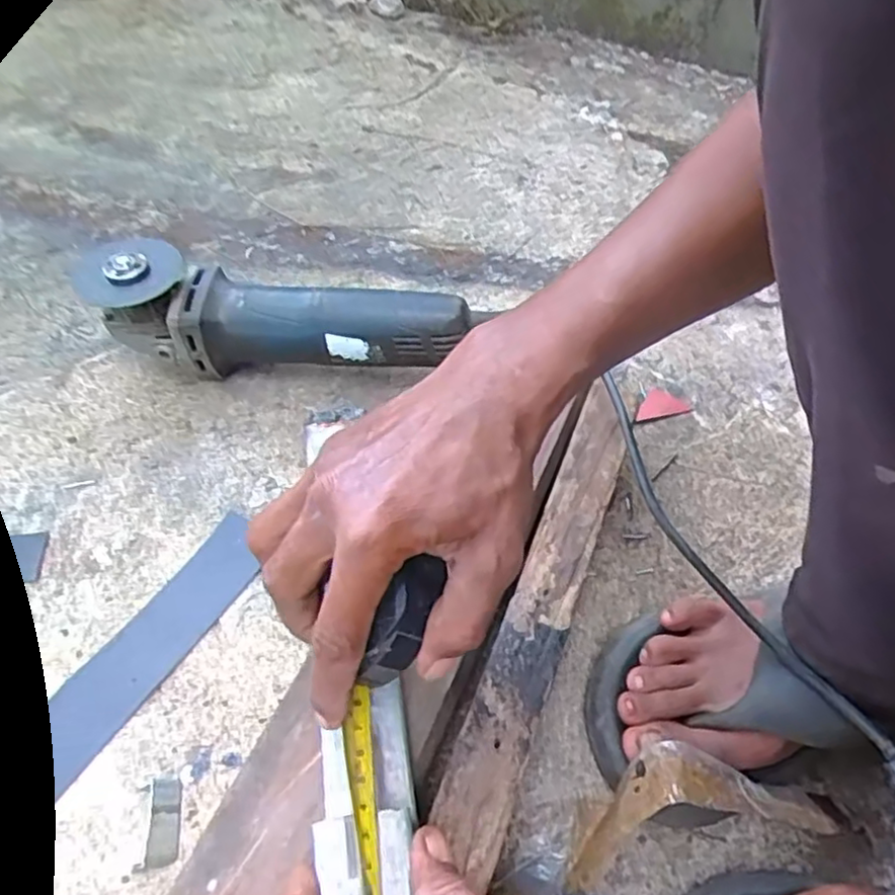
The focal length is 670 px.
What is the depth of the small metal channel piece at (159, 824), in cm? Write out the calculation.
Edge pixels: (170, 776), (158, 869)
Real size: about 4.8 cm
Apparent size = sqrt((170 - 158)^2 + (869 - 776)^2) = 94 px
Distance = focal length * real size / apparent size = 670 * 4.8 / 94 = 34.2 cm
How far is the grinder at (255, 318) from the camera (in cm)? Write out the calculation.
Edge pixels: (71, 278), (453, 347)
Real size: about 28.6 cm
Apparent size = sqrt((453 - 71)^2 + (347 - 278)^2) = 388 px
Distance = focal length * real size / apparent size = 670 * 28.6 / 388 = 49.4 cm
